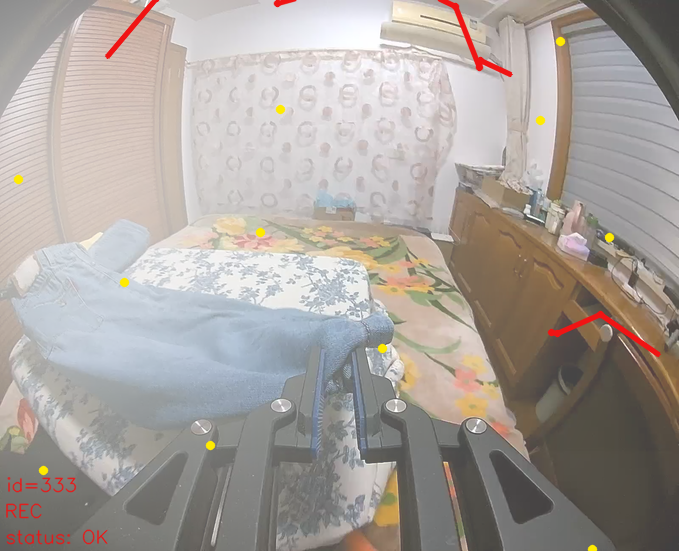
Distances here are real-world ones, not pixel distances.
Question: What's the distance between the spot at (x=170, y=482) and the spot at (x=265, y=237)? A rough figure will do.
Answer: 132 cm

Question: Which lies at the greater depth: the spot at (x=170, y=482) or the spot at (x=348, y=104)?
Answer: the spot at (x=348, y=104)

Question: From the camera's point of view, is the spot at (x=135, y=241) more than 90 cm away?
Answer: no

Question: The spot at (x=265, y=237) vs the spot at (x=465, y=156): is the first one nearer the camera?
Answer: yes

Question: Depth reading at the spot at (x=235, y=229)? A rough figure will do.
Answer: 133 cm

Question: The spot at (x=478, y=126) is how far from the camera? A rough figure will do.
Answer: 158 cm

